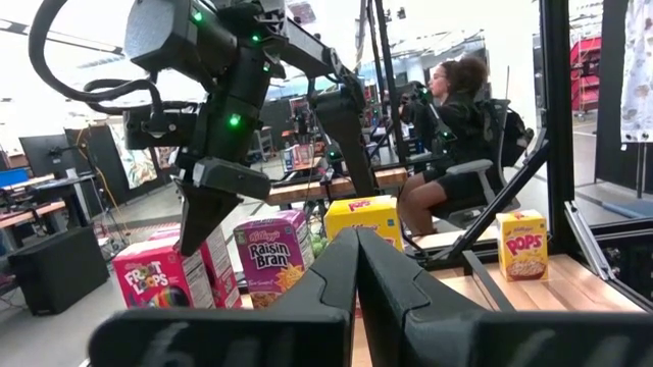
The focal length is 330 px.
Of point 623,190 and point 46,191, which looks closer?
point 623,190

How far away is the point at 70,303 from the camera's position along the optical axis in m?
2.72

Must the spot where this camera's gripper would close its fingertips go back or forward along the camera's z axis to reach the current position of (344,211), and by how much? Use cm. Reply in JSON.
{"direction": "forward", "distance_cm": 23.4}

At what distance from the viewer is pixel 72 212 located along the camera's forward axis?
3.33m

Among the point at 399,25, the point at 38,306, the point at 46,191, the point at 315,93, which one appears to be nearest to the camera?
the point at 315,93

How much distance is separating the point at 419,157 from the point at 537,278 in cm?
143.5

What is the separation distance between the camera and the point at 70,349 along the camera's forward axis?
2.07 metres

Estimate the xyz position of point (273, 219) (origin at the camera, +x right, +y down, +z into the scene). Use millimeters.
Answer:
(-58, 36, 351)

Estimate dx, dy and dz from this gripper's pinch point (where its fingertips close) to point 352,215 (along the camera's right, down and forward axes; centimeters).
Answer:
(1.4, 1.1, 22.9)

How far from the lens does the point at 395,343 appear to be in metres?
0.07

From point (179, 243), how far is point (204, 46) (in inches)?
7.50

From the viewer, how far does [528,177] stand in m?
0.64

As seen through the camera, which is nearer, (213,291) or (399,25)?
(213,291)

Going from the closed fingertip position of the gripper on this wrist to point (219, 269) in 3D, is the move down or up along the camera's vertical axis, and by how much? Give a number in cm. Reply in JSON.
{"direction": "down", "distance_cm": 8.0}

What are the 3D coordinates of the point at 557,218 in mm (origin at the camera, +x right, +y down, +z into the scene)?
(457, 65, 654)

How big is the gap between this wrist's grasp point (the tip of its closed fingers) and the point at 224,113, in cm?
24.0

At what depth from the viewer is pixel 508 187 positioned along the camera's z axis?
2.156 ft

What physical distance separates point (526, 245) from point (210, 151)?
565 millimetres

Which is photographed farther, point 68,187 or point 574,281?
point 68,187

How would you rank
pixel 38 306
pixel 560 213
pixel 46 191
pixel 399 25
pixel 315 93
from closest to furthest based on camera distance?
pixel 315 93, pixel 560 213, pixel 38 306, pixel 46 191, pixel 399 25

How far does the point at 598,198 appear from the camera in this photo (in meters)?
2.76

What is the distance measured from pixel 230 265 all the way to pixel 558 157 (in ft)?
2.04

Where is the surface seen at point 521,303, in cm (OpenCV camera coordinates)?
(32.6, 19.8, 55.2)

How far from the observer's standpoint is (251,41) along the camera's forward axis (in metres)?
0.32

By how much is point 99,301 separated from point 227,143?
3125mm

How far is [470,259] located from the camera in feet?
1.23

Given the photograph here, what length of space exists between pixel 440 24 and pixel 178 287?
187.17 inches
